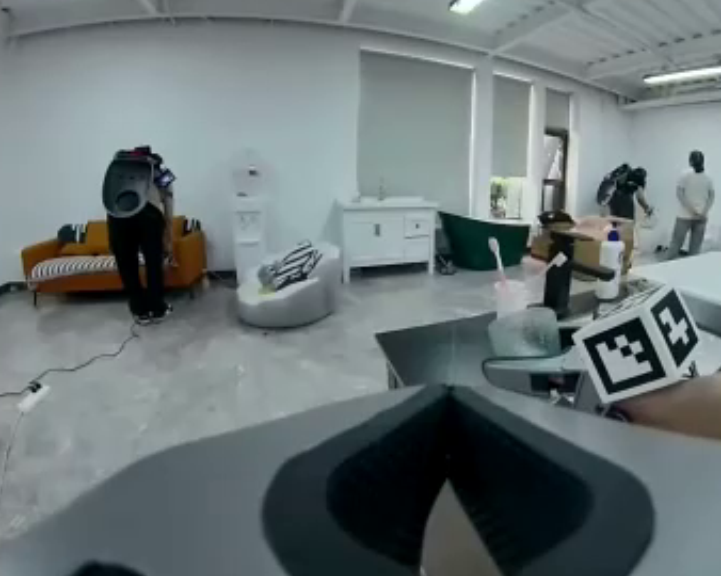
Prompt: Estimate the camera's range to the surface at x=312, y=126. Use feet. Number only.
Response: 10.3

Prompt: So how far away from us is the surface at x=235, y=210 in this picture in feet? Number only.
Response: 9.8

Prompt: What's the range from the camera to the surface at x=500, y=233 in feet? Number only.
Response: 10.5

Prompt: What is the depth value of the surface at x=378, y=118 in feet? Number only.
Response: 10.7

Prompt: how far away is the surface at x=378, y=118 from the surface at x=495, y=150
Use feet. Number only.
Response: 5.5

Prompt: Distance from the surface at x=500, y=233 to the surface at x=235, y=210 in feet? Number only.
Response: 8.8

